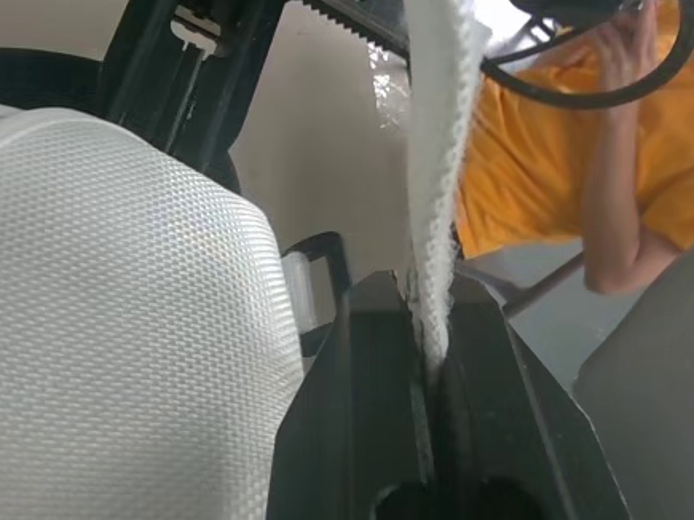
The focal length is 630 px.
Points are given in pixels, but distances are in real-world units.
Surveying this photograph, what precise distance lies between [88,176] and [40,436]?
0.154 ft

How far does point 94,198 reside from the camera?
10.6 cm

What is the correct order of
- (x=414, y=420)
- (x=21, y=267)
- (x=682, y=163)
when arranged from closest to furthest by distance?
(x=414, y=420)
(x=21, y=267)
(x=682, y=163)

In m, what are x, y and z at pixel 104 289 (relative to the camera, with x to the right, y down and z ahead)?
(-0.037, 0.004, 0.097)

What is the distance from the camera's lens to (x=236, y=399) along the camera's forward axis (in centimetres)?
10.0

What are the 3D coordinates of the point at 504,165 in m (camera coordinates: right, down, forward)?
(0.231, -0.140, 0.917)

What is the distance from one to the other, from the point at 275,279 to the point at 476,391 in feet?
0.243

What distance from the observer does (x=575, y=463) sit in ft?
0.194

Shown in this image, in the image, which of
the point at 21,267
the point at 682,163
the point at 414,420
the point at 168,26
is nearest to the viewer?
the point at 414,420

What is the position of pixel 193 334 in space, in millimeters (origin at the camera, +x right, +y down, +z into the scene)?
(-25, 12, 104)

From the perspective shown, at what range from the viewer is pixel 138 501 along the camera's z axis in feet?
0.265

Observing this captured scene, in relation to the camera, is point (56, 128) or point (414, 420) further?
point (56, 128)

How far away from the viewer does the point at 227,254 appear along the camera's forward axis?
11.9cm

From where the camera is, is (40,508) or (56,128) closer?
(40,508)

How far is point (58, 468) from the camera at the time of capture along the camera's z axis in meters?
0.079

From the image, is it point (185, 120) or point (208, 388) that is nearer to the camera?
point (208, 388)

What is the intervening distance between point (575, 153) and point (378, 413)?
936mm

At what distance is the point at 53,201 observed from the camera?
0.333 feet

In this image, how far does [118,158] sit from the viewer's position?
115 mm

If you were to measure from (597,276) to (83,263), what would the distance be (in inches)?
35.40

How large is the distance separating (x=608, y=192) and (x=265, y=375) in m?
0.880

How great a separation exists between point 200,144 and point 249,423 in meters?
0.072

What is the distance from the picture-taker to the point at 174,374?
96 mm
